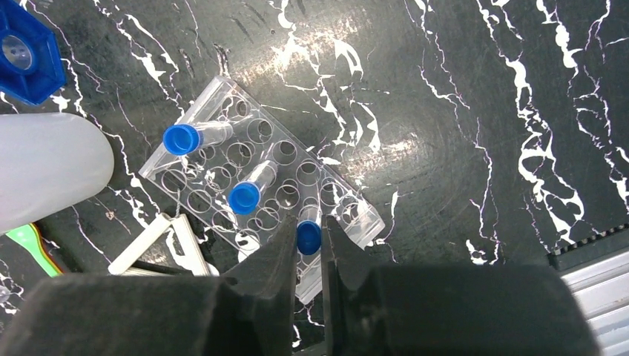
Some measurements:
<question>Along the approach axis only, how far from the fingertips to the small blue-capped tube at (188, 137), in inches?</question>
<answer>0.9</answer>
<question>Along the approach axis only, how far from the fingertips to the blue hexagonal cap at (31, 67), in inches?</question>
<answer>3.6</answer>
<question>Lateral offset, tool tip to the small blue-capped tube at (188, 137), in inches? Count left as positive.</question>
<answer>+1.9</answer>
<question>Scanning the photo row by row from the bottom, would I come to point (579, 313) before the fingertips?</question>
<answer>yes</answer>
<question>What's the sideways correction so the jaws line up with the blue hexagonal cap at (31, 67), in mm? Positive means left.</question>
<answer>+157</answer>
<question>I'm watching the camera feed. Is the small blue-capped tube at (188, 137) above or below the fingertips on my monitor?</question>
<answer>above</answer>
